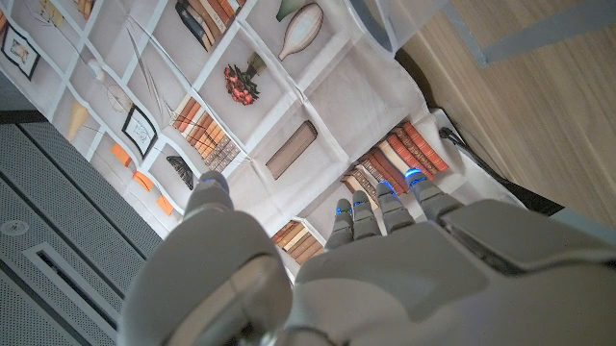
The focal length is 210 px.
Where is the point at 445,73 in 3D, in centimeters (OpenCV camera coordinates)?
(21.6, -16.1, 33.8)

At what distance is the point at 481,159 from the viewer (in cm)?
42.4

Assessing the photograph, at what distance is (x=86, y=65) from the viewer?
1.944ft

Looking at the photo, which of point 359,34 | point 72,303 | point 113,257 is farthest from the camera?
point 113,257

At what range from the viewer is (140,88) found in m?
0.577

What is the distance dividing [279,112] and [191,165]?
0.990 ft

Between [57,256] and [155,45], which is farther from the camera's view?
[57,256]

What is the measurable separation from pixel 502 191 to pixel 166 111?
0.799 m

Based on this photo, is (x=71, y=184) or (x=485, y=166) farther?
(x=71, y=184)

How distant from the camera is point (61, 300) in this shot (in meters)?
0.932

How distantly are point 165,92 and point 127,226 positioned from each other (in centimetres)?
112.1

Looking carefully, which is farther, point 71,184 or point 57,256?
point 71,184

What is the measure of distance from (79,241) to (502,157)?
1689mm

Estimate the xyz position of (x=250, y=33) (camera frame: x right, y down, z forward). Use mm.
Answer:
(-131, -312, 480)

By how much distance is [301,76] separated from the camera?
19.52 inches

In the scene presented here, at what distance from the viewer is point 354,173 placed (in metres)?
0.512

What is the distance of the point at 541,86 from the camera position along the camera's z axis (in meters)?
0.193

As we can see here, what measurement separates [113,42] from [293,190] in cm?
58.9

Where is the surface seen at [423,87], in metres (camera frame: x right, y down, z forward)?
(0.237, -0.183, 0.443)

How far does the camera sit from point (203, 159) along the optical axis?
0.601 metres

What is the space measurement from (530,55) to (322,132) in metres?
0.349

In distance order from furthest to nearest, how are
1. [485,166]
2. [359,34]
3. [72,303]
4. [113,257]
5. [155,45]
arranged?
[113,257] > [72,303] > [155,45] > [359,34] > [485,166]

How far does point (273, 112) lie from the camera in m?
0.532
